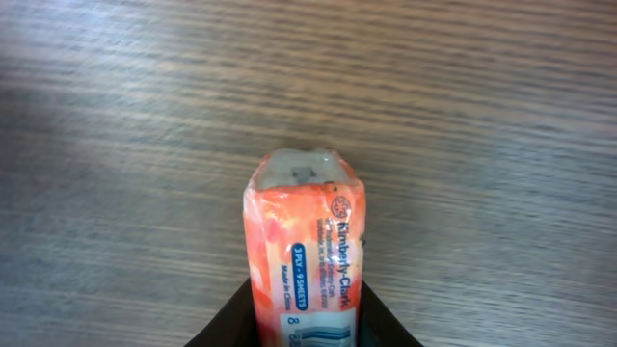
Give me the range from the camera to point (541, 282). About 4.8 in
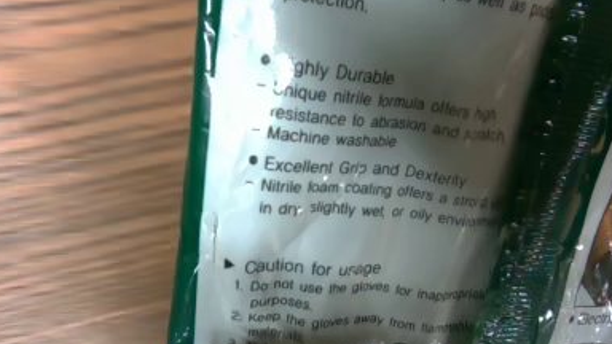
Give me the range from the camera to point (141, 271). About 3.7 in
